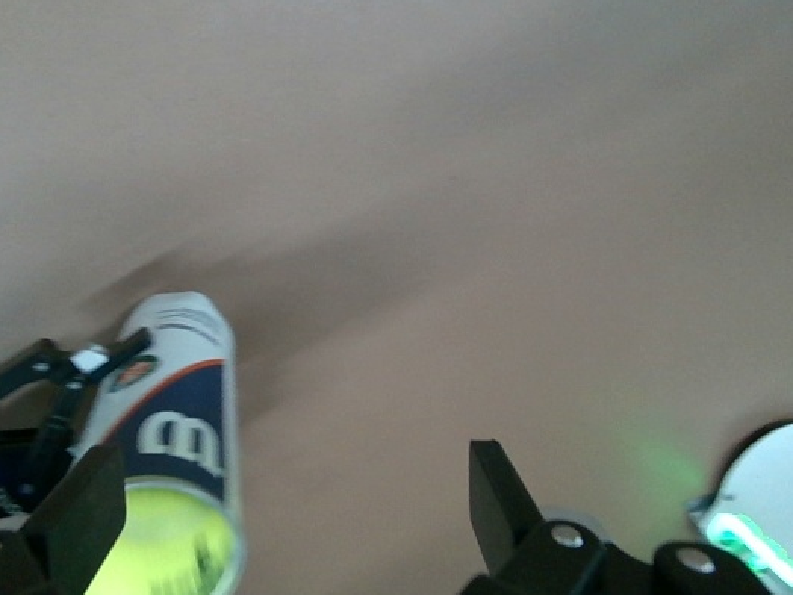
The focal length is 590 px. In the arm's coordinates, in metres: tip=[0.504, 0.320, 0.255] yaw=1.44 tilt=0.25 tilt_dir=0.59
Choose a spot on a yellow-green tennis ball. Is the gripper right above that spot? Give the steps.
Yellow-green tennis ball: pixel (173, 550)
Spot straight below the gripper: (255, 216)
Error right in the image: about -0.045 m
Error up in the image: about -0.071 m
Image right, in the arm's axes = (cos(yaw), sin(yaw)) = (cos(1.44), sin(1.44)) = (0.130, 0.991)
Image up, in the arm's axes = (-sin(yaw), cos(yaw)) = (-0.991, 0.130)
Move = error right * image right + error up * image up = -0.045 * (0.130, 0.991) + (-0.071) * (-0.991, 0.130) = (0.065, -0.054) m
Target = tip + move = (0.504, 0.320) + (0.065, -0.054) = (0.569, 0.266) m
Distance to move = sqrt(0.065^2 + (-0.054)^2) = 0.085 m
Lined up (within 0.02 m)? 0.085 >= 0.02, so no
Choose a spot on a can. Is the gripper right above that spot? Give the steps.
Can: pixel (162, 409)
Spot straight below the gripper: (255, 216)
Error right in the image: about -0.052 m
Error up in the image: about -0.049 m
Image right, in the arm's axes = (cos(yaw), sin(yaw)) = (cos(1.44), sin(1.44)) = (0.130, 0.991)
Image up, in the arm's axes = (-sin(yaw), cos(yaw)) = (-0.991, 0.130)
Move = error right * image right + error up * image up = -0.052 * (0.130, 0.991) + (-0.049) * (-0.991, 0.130) = (0.042, -0.058) m
Target = tip + move = (0.504, 0.320) + (0.042, -0.058) = (0.546, 0.262) m
Distance to move = sqrt(0.042^2 + (-0.058)^2) = 0.072 m
Lined up (within 0.02 m)? 0.072 >= 0.02, so no
